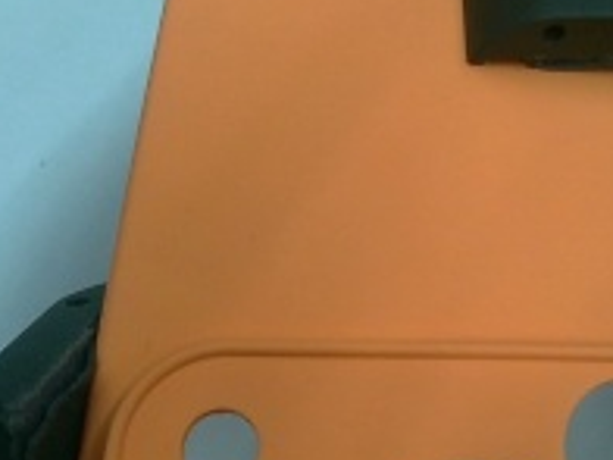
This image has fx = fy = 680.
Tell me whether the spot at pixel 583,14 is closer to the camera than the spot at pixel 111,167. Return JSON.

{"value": true}

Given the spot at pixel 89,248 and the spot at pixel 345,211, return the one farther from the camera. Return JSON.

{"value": "spot at pixel 89,248"}

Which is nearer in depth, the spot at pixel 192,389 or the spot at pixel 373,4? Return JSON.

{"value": "spot at pixel 192,389"}

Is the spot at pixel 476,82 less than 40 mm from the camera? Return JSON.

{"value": false}

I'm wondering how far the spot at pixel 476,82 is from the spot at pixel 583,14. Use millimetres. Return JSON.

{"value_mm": 16}

